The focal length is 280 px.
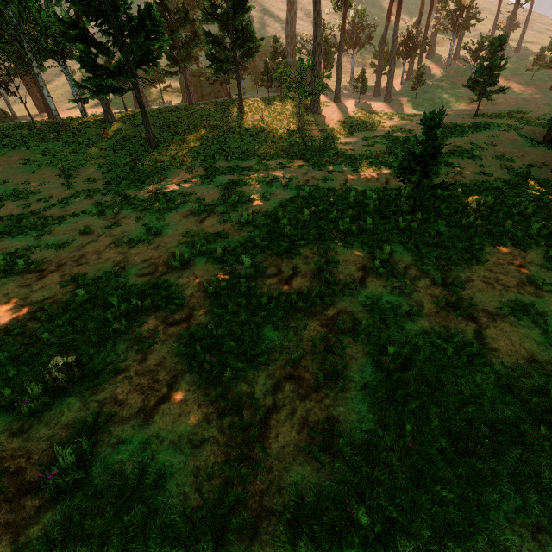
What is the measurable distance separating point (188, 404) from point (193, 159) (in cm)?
1904

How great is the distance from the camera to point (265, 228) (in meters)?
11.1

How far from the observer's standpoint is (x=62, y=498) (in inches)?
161

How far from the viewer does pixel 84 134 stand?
874 inches

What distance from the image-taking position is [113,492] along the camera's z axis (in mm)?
4039

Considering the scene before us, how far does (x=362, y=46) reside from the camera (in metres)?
43.1

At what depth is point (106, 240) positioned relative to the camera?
37.4 ft

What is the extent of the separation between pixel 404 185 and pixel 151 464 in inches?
574

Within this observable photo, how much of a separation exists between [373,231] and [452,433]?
717 centimetres

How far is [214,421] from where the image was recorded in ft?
16.1

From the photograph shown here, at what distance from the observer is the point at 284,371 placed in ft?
18.6

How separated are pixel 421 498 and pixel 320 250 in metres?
6.93

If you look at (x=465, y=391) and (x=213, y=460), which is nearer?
(x=213, y=460)

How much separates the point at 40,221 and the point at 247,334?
1378 centimetres

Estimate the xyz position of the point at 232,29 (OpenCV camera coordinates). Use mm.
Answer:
(-3795, -21454, 24047)

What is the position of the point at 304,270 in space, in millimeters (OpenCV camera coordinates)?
(873, -175, 8594)

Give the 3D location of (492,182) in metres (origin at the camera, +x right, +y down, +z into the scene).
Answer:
(10.48, -4.52, 13.34)

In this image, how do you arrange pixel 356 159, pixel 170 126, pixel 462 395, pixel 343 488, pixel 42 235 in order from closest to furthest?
pixel 343 488 → pixel 462 395 → pixel 42 235 → pixel 356 159 → pixel 170 126

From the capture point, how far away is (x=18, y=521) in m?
3.90

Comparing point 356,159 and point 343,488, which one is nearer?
point 343,488

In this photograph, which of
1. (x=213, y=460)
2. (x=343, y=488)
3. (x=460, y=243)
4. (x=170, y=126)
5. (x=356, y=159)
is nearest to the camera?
(x=343, y=488)

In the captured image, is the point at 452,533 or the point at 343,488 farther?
the point at 343,488

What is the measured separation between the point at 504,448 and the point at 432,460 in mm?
1075
